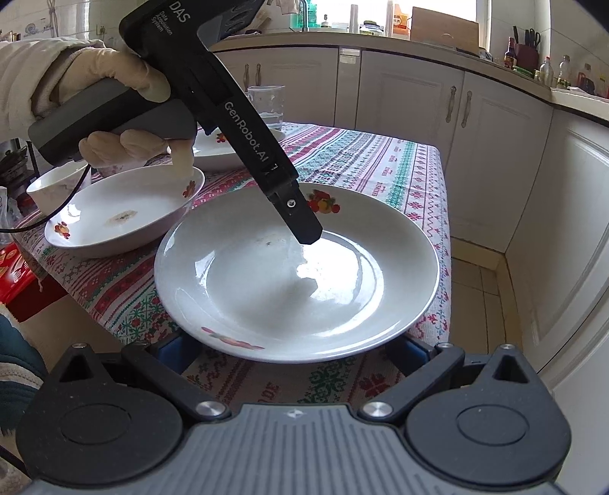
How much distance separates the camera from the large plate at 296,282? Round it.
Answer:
0.17 metres
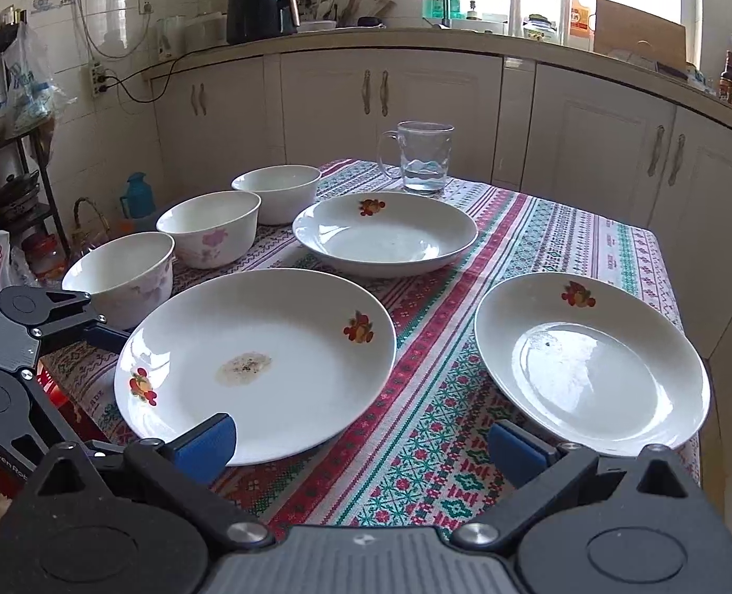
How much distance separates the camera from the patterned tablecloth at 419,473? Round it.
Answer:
0.19 metres
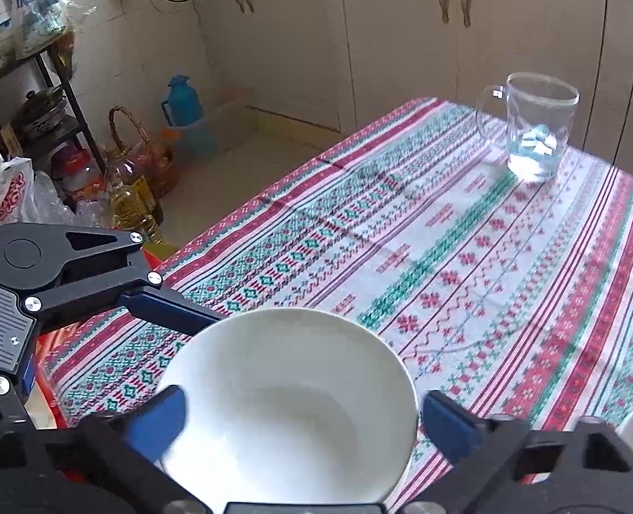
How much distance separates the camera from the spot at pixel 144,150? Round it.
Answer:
1.42 metres
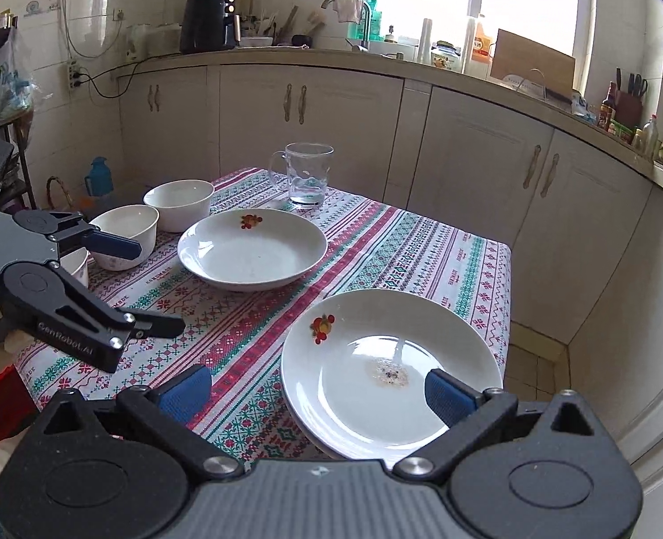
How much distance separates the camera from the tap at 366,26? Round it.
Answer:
1.14 metres
